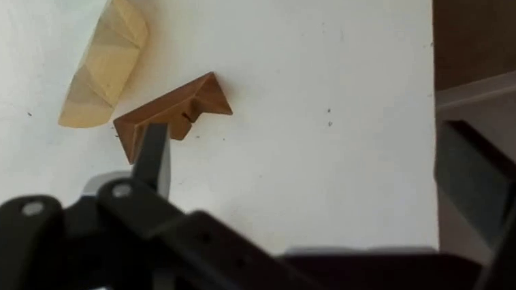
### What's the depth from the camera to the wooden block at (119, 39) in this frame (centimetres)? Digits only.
24.7

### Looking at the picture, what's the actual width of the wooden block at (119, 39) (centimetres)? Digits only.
2.4

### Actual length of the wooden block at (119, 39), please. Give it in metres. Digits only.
0.068

